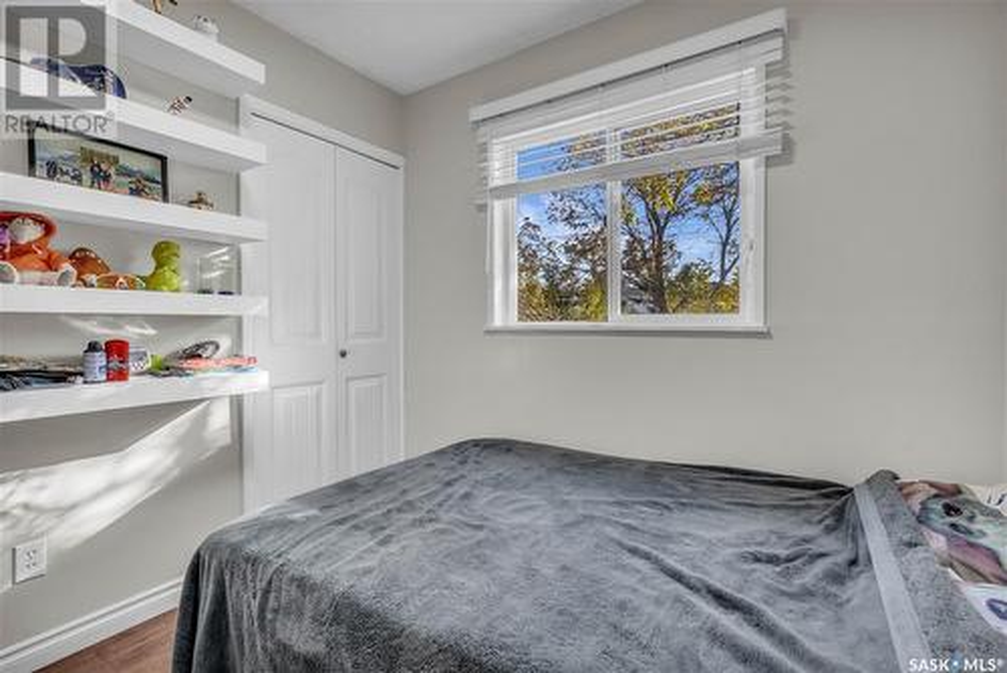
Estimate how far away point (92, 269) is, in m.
1.592
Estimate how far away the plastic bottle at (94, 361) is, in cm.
155.9
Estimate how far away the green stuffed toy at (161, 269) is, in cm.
178.6
